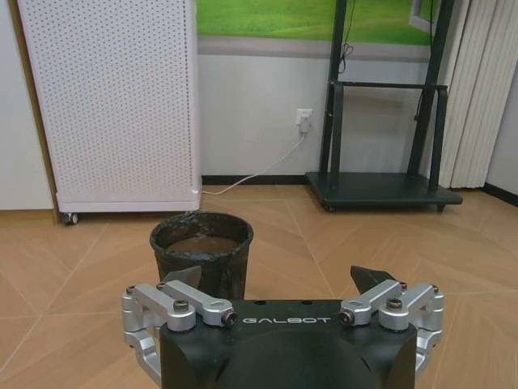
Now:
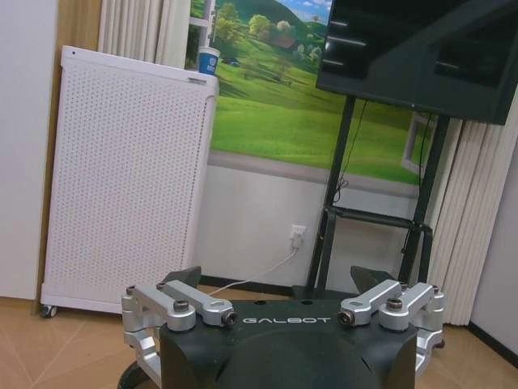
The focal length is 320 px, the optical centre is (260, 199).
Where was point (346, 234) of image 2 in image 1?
[355, 110]
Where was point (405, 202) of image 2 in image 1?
[416, 67]
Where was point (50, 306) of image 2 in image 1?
[70, 213]
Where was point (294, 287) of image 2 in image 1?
[306, 174]
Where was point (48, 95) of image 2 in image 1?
out of view
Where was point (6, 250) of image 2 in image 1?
[9, 163]
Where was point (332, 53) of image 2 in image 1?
out of view
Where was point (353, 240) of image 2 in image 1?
[362, 117]
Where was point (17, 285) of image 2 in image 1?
[32, 197]
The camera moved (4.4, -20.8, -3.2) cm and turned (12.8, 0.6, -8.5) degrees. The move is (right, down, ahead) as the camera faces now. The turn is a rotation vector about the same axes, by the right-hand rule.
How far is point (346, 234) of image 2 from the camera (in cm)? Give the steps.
Match in image 1: (355, 110)
Lens distortion: small
Corrected for the turn = (355, 110) rotated by (-12.8, -0.6, 8.5) degrees = (355, 198)
Shift in y = 198 − 234 = -36 px
Pixels from centre = 198 − 199 = -1 px
Depth = (focal length × move down − pixels from centre × move ahead) ÷ shift = (320 × (-20.8) − (-1) × (-3.2)) ÷ (-36) = (-6656 − 3.2) ÷ (-36) = -6659.2 ÷ (-36) = 185.0 cm
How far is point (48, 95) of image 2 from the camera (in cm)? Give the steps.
Match in image 1: out of view, so can't triangulate
Estimated depth ≈ 113.9 cm
